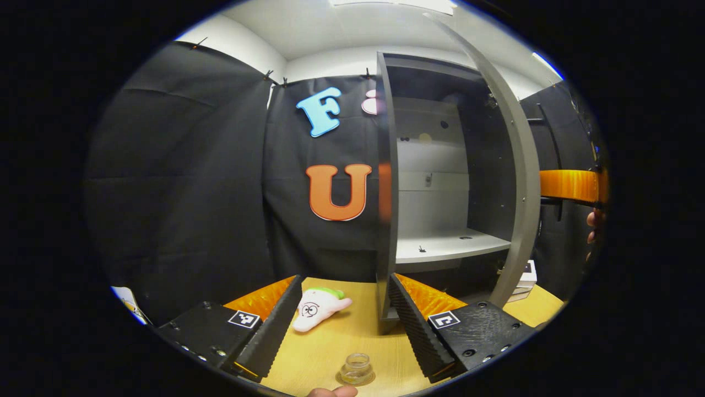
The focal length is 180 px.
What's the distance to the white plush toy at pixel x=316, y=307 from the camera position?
Roughly 42.2cm from the viewpoint.
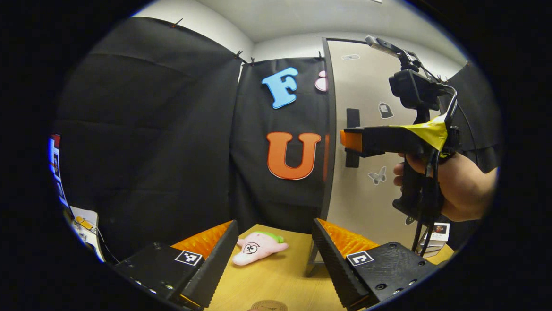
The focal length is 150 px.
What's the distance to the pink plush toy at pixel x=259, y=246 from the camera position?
Roughly 43.0cm from the viewpoint.
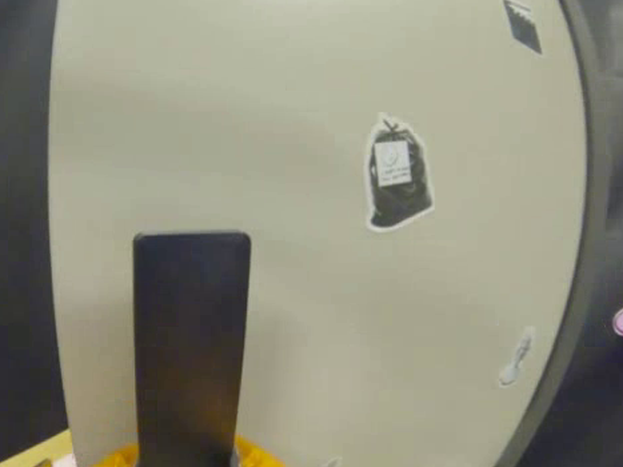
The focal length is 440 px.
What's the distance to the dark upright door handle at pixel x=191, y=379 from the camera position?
Roughly 10.0cm from the viewpoint.
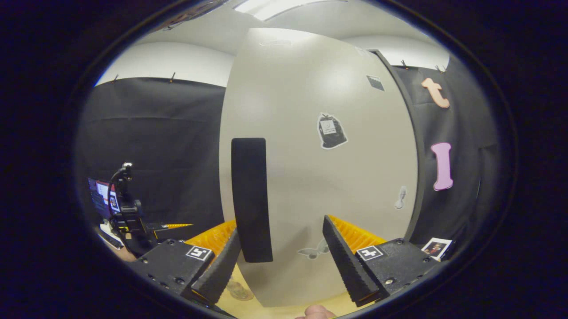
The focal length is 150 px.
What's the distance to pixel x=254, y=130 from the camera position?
Roughly 18.8cm from the viewpoint.
